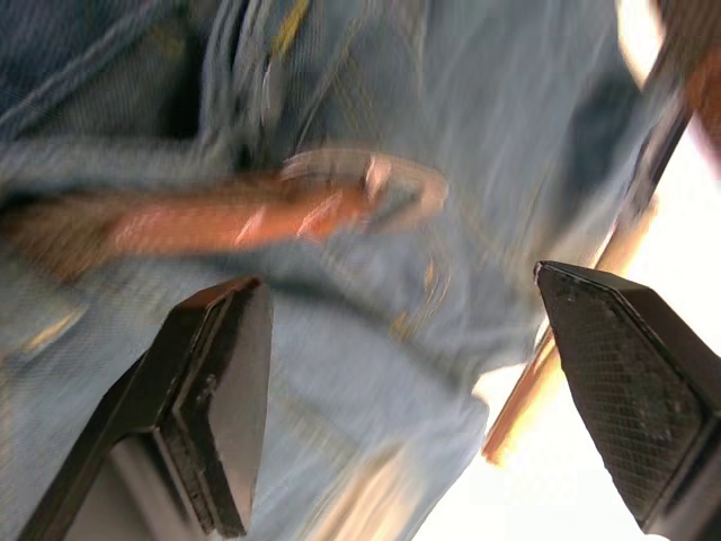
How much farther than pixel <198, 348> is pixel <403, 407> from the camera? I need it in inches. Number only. 7.8
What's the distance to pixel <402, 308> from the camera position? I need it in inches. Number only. 8.7
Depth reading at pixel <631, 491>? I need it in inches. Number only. 2.8
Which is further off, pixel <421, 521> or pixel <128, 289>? pixel <421, 521>
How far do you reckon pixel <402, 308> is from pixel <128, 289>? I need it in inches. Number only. 5.4
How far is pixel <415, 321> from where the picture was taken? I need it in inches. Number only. 9.2
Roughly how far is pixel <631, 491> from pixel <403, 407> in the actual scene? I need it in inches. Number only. 7.9
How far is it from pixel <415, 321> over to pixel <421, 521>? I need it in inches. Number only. 11.7
